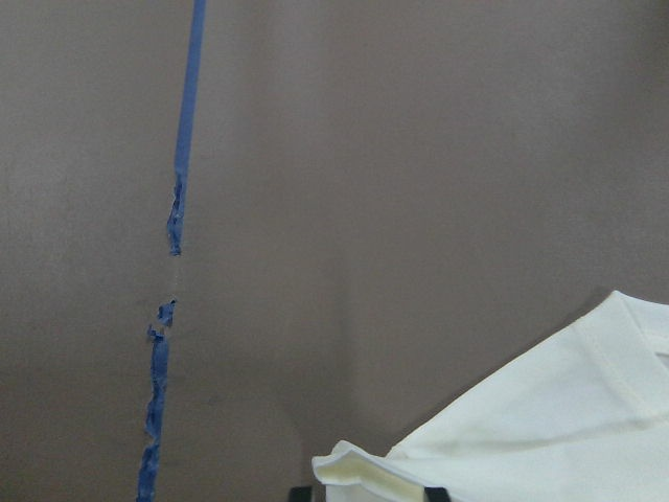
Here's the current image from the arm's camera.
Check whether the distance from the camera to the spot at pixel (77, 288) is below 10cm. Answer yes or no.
No.
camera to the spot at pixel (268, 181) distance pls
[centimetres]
30.1cm.
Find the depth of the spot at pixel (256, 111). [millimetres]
321mm.
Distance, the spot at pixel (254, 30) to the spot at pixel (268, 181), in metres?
0.124m.
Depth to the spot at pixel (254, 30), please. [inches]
13.6in.
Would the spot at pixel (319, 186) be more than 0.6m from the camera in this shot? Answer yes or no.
No.
